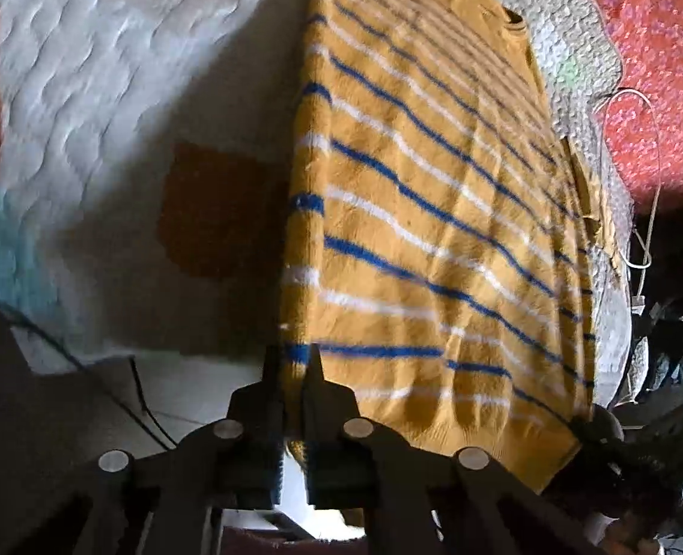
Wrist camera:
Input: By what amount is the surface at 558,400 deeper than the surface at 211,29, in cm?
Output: 13.4 centimetres.
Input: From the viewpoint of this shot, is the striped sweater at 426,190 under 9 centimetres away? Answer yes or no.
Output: No.
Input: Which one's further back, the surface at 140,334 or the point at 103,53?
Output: The surface at 140,334.
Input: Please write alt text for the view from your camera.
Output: A robot gripper at the edge of a striped knitted garment spread on a pale quilted surface.
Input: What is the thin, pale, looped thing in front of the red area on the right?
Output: It looks like a cord or cable.
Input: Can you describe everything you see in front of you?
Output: My dark gripper is at the edge of a mustard-yellow knitted garment with blue and white stripes, which lies on a pale, quilted-looking surface. There is a reddish-brown patch in the shadow on the left, and dark cables hang near the lower left. On the right I can see a bright red patterned area, a looped pale cord and some dark clutter.
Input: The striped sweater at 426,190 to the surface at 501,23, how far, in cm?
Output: 35.0 centimetres.
